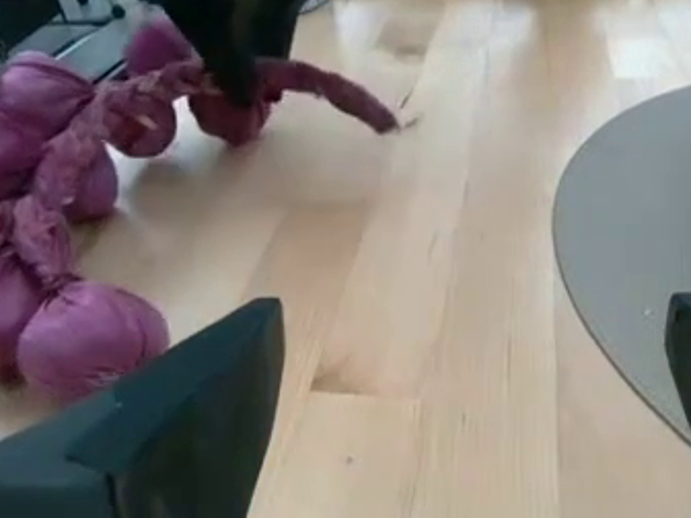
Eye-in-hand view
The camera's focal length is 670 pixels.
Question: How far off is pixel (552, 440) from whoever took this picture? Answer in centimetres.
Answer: Looks like 22.8 cm.

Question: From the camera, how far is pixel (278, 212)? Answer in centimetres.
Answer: It's about 36.6 cm away.

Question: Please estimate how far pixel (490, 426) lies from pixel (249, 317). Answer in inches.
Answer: Best guess: 6.4 in.

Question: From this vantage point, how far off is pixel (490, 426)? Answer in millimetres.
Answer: It's roughly 237 mm from the lens.

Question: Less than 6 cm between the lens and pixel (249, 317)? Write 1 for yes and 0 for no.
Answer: 0

